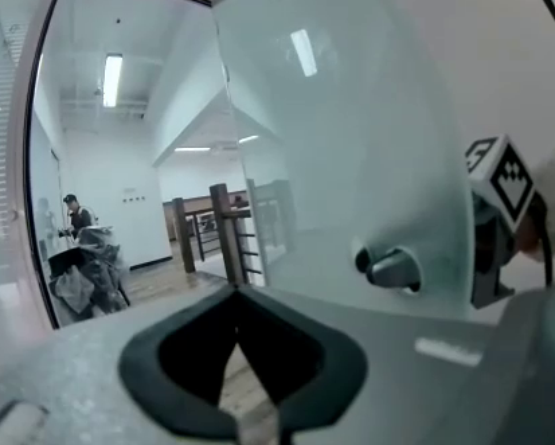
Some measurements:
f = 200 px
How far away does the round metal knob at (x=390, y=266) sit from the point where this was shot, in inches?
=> The depth is 7.2 inches.
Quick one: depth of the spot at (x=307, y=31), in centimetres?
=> I'd estimate 35.5 centimetres.
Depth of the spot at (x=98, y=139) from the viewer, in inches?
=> Close to 101.0 inches.
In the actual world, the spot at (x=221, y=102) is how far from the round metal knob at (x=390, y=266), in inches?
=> They're about 80.9 inches apart.
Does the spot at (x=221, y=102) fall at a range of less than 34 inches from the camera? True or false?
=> False.
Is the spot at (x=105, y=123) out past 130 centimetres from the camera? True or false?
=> True.
